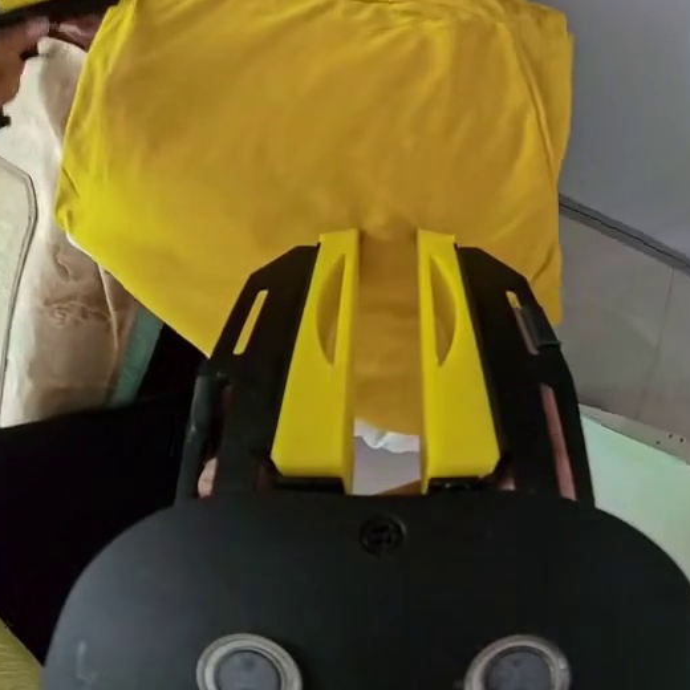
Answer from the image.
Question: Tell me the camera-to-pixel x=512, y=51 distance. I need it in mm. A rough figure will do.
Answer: 143 millimetres

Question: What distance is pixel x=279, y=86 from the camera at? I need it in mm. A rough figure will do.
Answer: 165 millimetres

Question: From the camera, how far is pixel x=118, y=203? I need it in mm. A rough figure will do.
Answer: 215 millimetres

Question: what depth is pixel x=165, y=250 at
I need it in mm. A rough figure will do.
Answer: 205 millimetres

